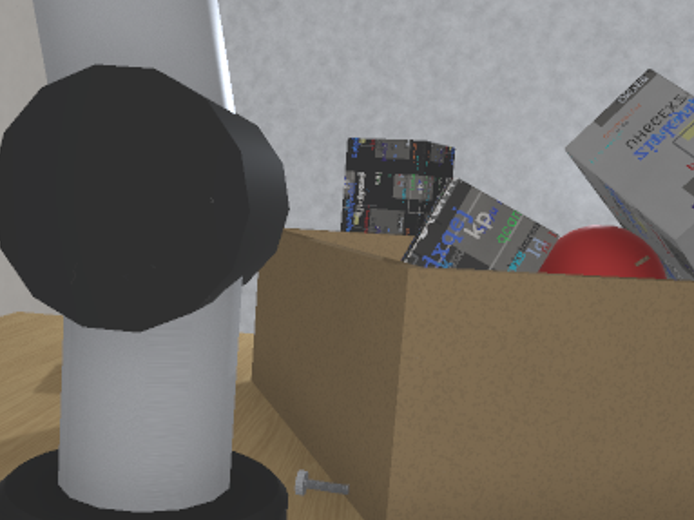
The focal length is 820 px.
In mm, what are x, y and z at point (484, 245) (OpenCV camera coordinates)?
(78, -8, 474)

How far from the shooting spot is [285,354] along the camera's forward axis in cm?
53.3

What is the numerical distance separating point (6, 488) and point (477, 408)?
19.3 centimetres

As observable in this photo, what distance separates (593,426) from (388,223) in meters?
0.34

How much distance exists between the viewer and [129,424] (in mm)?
273

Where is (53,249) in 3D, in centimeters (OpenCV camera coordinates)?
(-9.3, -0.3, 25.7)

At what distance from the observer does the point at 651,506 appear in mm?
390

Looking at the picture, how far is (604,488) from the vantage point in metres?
0.38

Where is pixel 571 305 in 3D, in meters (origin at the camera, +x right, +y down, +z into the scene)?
(0.099, 0.020, 0.366)

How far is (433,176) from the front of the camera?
0.70 meters

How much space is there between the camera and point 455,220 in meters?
0.47

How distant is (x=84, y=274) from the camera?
25.7 cm

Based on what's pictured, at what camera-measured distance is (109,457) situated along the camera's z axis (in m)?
0.28

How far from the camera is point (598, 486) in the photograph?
38.0cm
